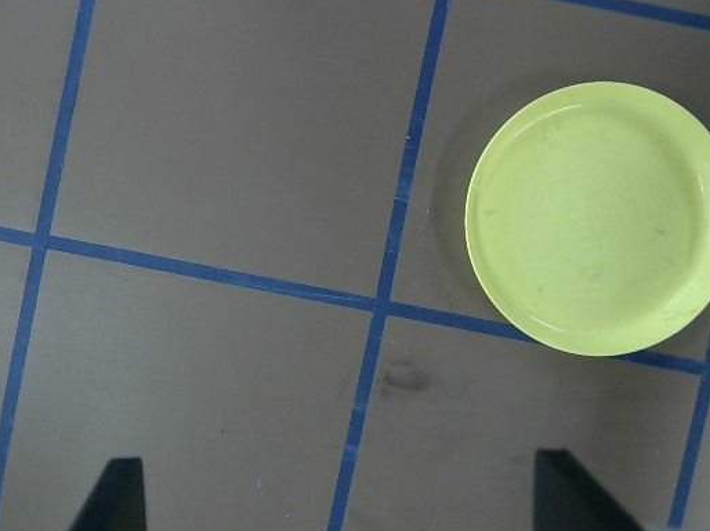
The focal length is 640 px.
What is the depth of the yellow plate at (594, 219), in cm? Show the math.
Actual size: about 18.6 cm
Edges: (595, 83), (595, 355)
Size in pixels = 355 - 83 = 272 px
Depth = focal length * actual size / size in pixels = 640 * 18.6 / 272 = 43.8 cm
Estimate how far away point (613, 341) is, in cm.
44.1
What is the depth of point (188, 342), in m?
0.451
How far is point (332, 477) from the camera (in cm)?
45.4
